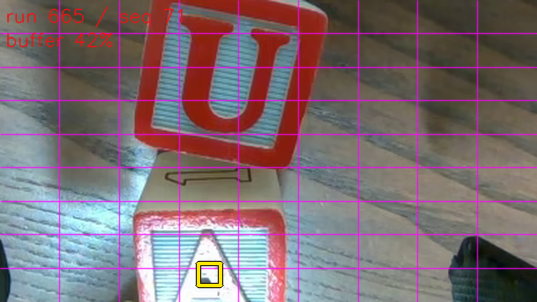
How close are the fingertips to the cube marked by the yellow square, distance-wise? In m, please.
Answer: 0.004
